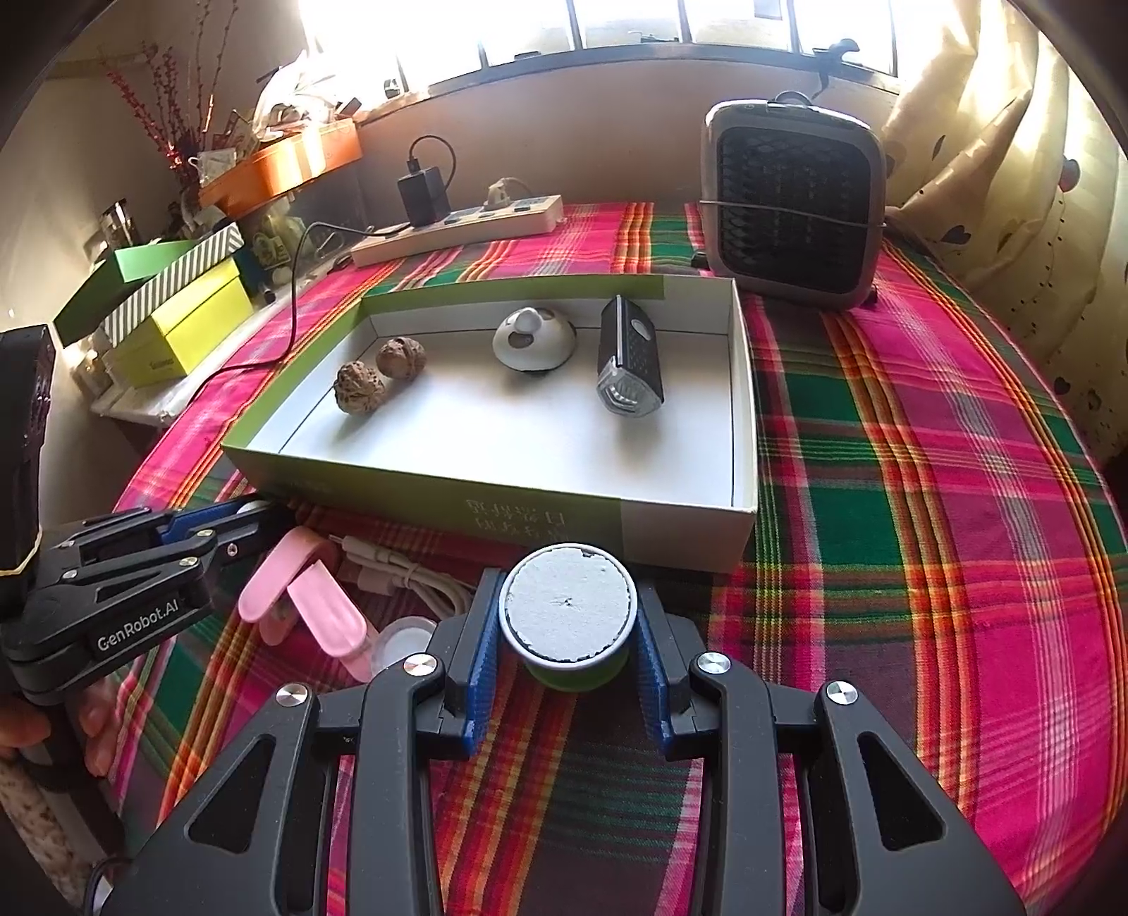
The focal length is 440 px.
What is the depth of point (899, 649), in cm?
10.0
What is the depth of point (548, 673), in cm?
9.4
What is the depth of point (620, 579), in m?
0.104
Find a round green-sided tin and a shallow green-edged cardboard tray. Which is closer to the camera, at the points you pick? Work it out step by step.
Round green-sided tin: pixel (568, 614), depth ≈ 9.9 cm
Shallow green-edged cardboard tray: pixel (436, 490), depth ≈ 13.6 cm
Compare the depths: 9.9 < 13.6
Closer: round green-sided tin
